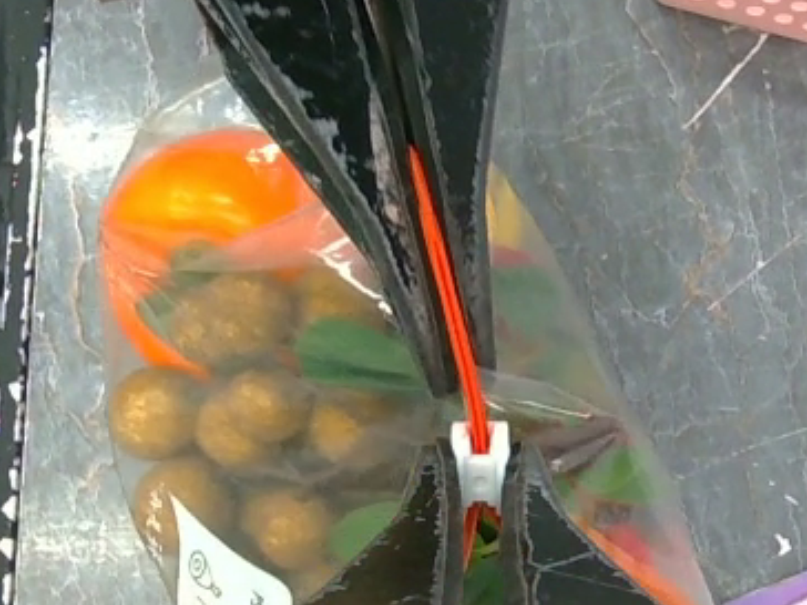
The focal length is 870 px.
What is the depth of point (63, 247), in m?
0.367
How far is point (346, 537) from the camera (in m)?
0.206
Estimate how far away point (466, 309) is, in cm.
14.1
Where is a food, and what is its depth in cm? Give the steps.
Pixel: (156, 400)
Opposite edges: (151, 368), (151, 459)
Apparent size = 459 - 368 = 91 px
Actual size: about 2.3 cm
Distance = focal length * actual size / apparent size = 870 * 2.3 / 91 = 22.0 cm
